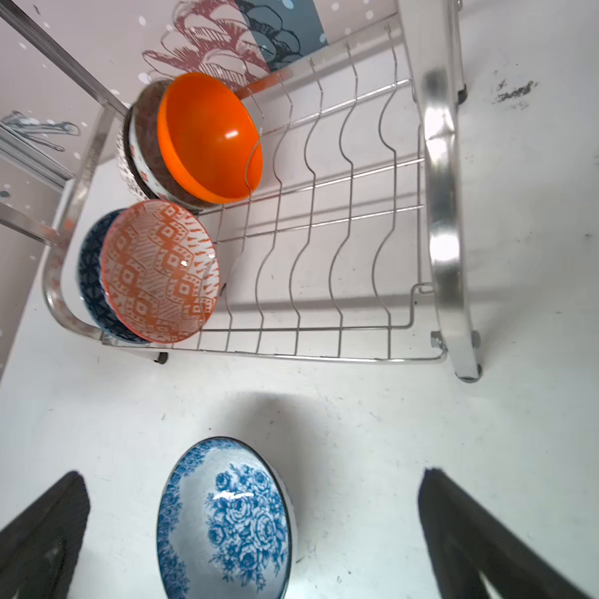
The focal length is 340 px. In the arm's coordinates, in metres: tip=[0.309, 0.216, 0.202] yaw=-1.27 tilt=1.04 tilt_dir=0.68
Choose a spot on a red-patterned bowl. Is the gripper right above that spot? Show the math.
Red-patterned bowl: pixel (160, 263)
Going straight down, the gripper lands at: (393, 475)
Offset right in the picture ≈ -0.175 m
Offset up in the picture ≈ 0.181 m
Picture right, in the arm's axes = (cos(yaw), sin(yaw)) = (cos(-1.27), sin(-1.27)) = (0.296, -0.955)
Picture up, in the arm's axes = (-sin(yaw), cos(yaw)) = (0.955, 0.296)
Move = offset right × picture right + offset up × picture up = -0.175 × (0.296, -0.955) + 0.181 × (0.955, 0.296) = (0.121, 0.221) m
Target = tip + move = (0.309, 0.216) + (0.121, 0.221) = (0.430, 0.437) m
Distance to move = √(0.121² + 0.221²) = 0.252 m
Lined up (within 0.02 m)? 0.252 ≥ 0.02, so no
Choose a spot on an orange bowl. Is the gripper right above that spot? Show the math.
Orange bowl: pixel (206, 128)
Going straight down, the gripper lands at: (393, 475)
Offset right in the picture ≈ -0.098 m
Offset up in the picture ≈ 0.284 m
Picture right, in the arm's axes = (cos(yaw), sin(yaw)) = (cos(-1.27), sin(-1.27)) = (0.296, -0.955)
Picture up, in the arm's axes = (-sin(yaw), cos(yaw)) = (0.955, 0.296)
Move = offset right × picture right + offset up × picture up = -0.098 × (0.296, -0.955) + 0.284 × (0.955, 0.296) = (0.242, 0.178) m
Target = tip + move = (0.309, 0.216) + (0.242, 0.178) = (0.551, 0.394) m
Distance to move = √(0.242² + 0.178²) = 0.300 m
Lined up (within 0.02 m)? 0.300 ≥ 0.02, so no
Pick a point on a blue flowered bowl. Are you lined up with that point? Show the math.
Blue flowered bowl: pixel (90, 281)
Going straight down, the gripper lands at: (393, 475)
Offset right in the picture ≈ -0.175 m
Offset up in the picture ≈ 0.131 m
Picture right, in the arm's axes = (cos(yaw), sin(yaw)) = (cos(-1.27), sin(-1.27)) = (0.296, -0.955)
Picture up, in the arm's axes = (-sin(yaw), cos(yaw)) = (0.955, 0.296)
Move = offset right × picture right + offset up × picture up = -0.175 × (0.296, -0.955) + 0.131 × (0.955, 0.296) = (0.073, 0.206) m
Target = tip + move = (0.309, 0.216) + (0.073, 0.206) = (0.382, 0.422) m
Distance to move = √(0.073² + 0.206²) = 0.219 m
Lined up (within 0.02 m)? 0.219 ≥ 0.02, so no
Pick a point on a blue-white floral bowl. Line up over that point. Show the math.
Blue-white floral bowl: pixel (226, 516)
Going straight down, the gripper lands at: (393, 475)
Offset right in the picture ≈ -0.139 m
Offset up in the picture ≈ -0.029 m
Picture right, in the arm's axes = (cos(yaw), sin(yaw)) = (cos(-1.27), sin(-1.27)) = (0.296, -0.955)
Picture up, in the arm's axes = (-sin(yaw), cos(yaw)) = (0.955, 0.296)
Move = offset right × picture right + offset up × picture up = -0.139 × (0.296, -0.955) + (-0.029) × (0.955, 0.296) = (-0.069, 0.124) m
Target = tip + move = (0.309, 0.216) + (-0.069, 0.124) = (0.240, 0.340) m
Distance to move = √((-0.069)² + 0.124²) = 0.142 m
Lined up to begin with (within 0.02 m)? 0.142 ≥ 0.02, so no
